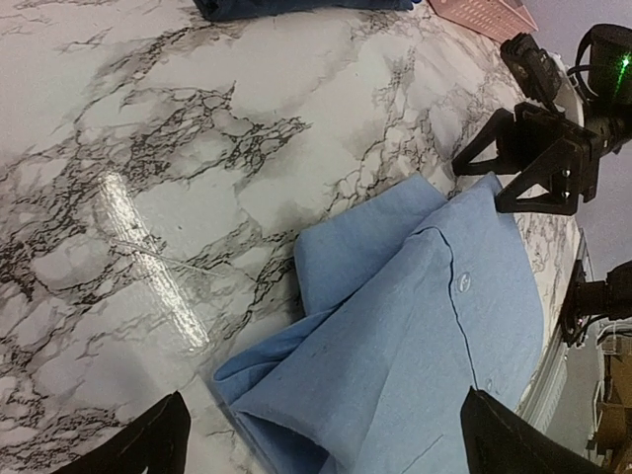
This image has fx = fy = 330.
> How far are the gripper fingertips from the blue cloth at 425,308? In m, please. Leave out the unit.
0.109
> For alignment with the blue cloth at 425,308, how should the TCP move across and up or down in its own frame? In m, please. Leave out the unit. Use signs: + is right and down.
(0.058, 0.024)
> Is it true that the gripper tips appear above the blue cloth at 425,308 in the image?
no
